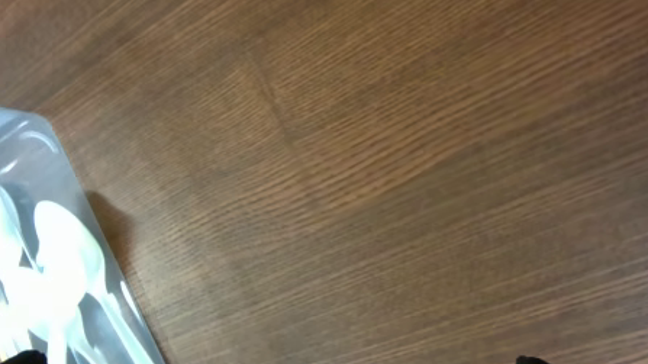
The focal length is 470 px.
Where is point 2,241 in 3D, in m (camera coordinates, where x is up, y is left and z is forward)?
(-0.040, 0.215, 0.293)

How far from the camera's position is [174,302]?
0.27 m

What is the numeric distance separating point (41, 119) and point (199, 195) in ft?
0.40

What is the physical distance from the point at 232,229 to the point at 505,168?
145mm

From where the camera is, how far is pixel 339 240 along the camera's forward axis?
0.822 ft

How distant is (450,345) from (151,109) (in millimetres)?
210

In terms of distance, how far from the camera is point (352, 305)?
250 millimetres

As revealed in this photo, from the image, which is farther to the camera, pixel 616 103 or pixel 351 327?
pixel 351 327

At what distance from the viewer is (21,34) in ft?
0.95

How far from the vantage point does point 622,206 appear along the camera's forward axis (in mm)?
223

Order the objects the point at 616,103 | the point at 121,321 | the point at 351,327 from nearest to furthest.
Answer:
the point at 616,103
the point at 351,327
the point at 121,321

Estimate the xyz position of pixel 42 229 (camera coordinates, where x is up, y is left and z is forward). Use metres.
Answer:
(-0.030, 0.176, 0.278)

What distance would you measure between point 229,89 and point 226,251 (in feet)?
0.30

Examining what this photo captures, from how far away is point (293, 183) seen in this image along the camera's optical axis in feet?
0.84

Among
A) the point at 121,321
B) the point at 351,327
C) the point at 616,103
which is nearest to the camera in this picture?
the point at 616,103

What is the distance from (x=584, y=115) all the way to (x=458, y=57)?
0.06 m

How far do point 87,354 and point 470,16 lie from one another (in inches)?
11.44

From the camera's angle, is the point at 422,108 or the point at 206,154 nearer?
the point at 422,108

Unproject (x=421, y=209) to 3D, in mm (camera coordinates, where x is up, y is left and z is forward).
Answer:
(-14, -48, 241)

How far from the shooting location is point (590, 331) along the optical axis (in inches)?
8.93

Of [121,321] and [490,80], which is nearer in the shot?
[490,80]

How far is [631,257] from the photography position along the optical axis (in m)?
0.22

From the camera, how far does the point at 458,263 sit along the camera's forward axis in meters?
0.24
